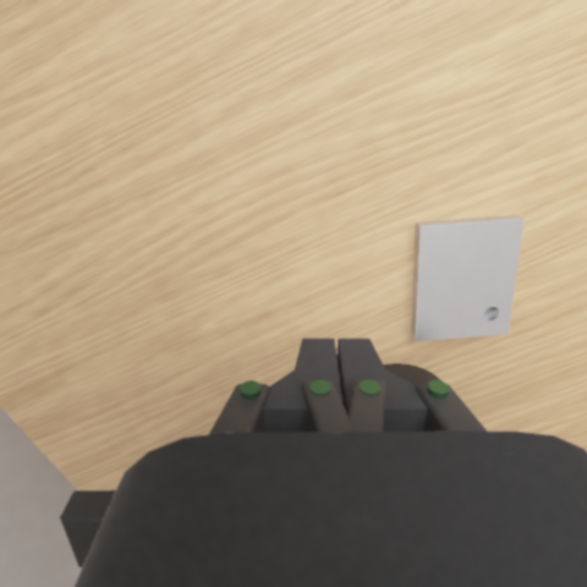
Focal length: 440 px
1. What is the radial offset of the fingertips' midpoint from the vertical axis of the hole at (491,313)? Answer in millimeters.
About 104mm
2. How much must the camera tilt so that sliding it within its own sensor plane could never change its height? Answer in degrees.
About 24°
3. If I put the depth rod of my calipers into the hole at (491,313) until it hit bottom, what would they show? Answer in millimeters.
About 7mm
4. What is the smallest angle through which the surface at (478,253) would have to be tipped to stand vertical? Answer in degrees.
About 90°
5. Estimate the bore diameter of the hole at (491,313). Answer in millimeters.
About 8mm
